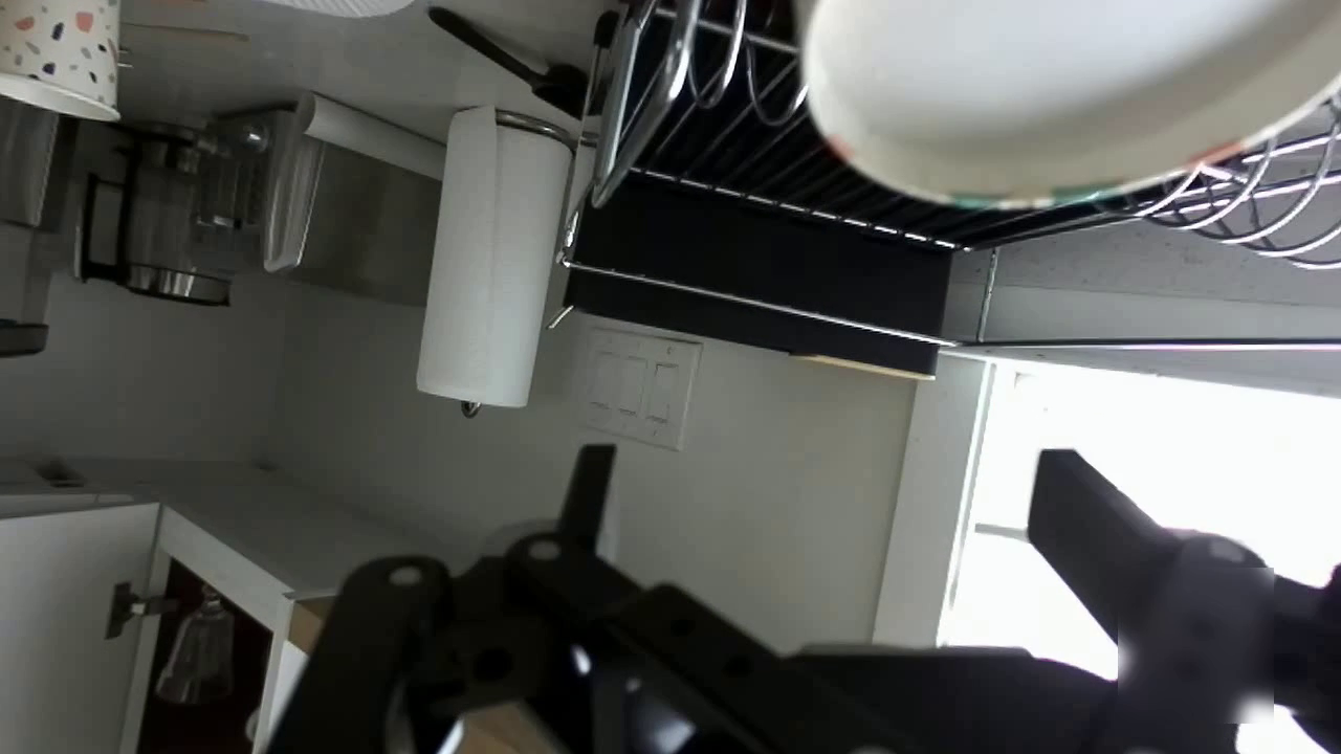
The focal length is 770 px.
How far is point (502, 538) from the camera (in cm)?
99.0
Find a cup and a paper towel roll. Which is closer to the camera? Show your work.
Cup: at (59, 53), depth: about 52.5 cm
Paper towel roll: at (492, 263), depth: about 76.3 cm
Depths: 52.5 < 76.3
Answer: cup
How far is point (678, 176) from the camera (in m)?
0.532
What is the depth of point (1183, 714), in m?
0.074
